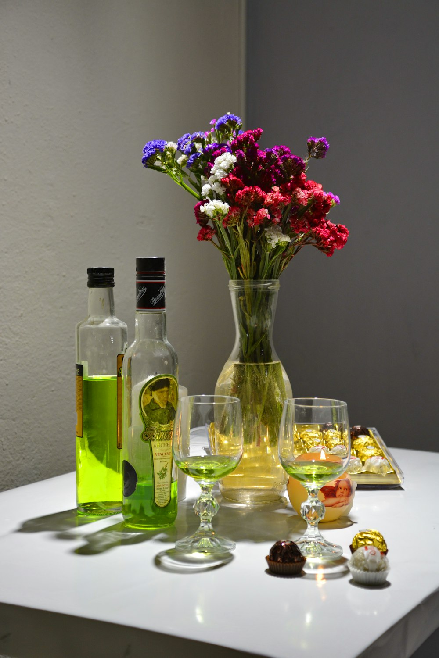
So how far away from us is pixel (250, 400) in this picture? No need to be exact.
1.2 m.
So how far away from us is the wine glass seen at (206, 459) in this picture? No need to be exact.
1.1 m.
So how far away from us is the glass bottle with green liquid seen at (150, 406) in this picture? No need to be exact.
1.1 m.
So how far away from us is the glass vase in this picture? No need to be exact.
1.2 m.
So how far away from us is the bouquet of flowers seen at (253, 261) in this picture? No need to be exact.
1.2 m.
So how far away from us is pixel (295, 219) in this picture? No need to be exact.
1.2 m.
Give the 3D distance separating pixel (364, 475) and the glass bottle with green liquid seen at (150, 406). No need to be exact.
0.3 m.
